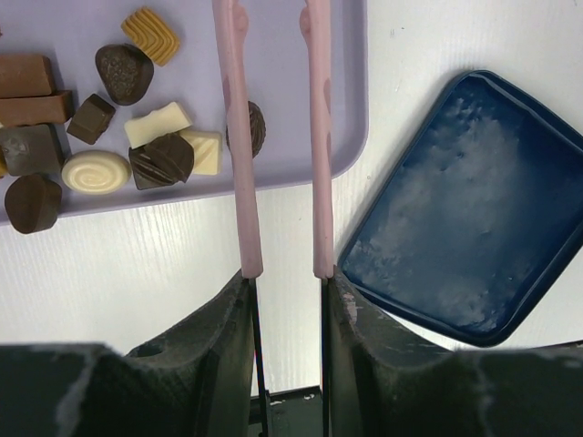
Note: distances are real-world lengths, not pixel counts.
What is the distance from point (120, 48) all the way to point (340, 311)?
0.193m

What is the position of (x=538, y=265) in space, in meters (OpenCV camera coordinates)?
(0.216, 0.041, 0.340)

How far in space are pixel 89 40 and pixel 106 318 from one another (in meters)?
0.186

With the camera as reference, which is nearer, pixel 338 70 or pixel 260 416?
pixel 338 70

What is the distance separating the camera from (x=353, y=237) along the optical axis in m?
0.295

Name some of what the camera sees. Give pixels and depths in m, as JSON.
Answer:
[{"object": "chocolate", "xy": [97, 171], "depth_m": 0.234}, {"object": "lilac tray", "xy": [66, 27], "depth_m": 0.217}]

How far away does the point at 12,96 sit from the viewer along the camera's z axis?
0.210 metres

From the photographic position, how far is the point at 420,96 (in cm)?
27.0

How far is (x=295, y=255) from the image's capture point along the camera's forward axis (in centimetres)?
29.6

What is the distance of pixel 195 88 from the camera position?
0.240 m

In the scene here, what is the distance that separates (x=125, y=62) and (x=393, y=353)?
0.211 meters

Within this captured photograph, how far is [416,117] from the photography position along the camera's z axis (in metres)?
0.275

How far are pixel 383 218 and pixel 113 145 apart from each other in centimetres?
19.1

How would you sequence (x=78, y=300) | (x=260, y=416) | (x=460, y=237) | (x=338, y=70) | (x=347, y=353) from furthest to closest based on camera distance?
(x=260, y=416) > (x=460, y=237) > (x=78, y=300) > (x=338, y=70) > (x=347, y=353)

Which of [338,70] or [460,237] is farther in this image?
[460,237]

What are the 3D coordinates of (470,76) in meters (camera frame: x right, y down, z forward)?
(0.124, -0.098, 0.269)

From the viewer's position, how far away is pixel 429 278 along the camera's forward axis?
12.71 inches

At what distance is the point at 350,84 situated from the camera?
25.7 centimetres
